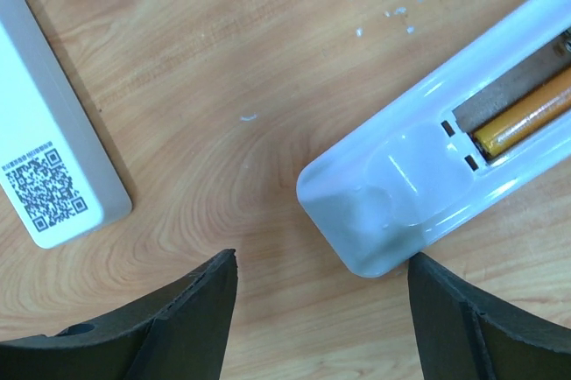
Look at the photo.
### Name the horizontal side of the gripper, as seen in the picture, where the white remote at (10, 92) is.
Left

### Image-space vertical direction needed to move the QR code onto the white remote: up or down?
Up

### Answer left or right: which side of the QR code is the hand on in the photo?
Right

